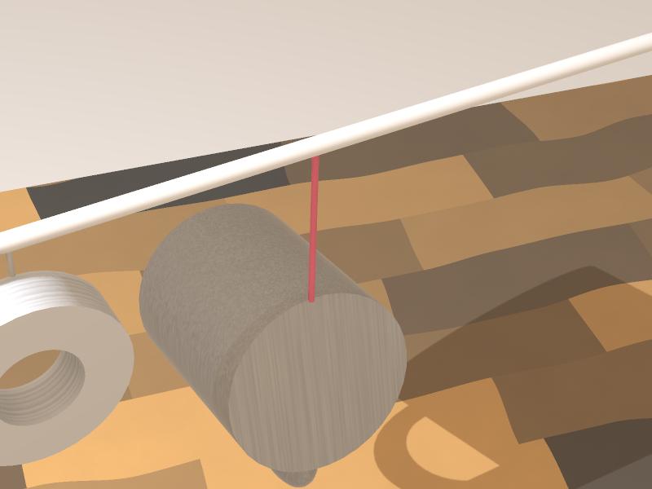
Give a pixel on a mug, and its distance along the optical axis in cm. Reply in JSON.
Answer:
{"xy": [272, 339], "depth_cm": 53.0}

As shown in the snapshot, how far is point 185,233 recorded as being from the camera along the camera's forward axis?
59.4 cm

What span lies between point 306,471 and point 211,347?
7.9 centimetres

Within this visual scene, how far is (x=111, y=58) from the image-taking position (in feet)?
7.918

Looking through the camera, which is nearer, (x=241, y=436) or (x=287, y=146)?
(x=287, y=146)

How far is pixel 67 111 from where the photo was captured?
2.293 metres

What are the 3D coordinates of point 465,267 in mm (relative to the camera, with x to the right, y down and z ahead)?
(79, 13, 803)

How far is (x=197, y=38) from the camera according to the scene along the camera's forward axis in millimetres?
2468

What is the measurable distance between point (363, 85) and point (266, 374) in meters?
1.867

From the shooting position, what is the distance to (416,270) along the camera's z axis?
0.800 m

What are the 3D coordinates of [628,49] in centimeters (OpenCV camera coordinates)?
(11.4, -7.3, 53.3)

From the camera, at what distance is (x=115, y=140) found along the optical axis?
2237 mm

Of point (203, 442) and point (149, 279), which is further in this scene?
point (203, 442)

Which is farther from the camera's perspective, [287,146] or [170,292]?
[170,292]

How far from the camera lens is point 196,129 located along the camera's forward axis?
89.23 inches

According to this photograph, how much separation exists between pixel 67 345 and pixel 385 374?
15.4 cm

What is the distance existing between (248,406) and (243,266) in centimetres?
5.7

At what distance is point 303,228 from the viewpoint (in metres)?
0.825
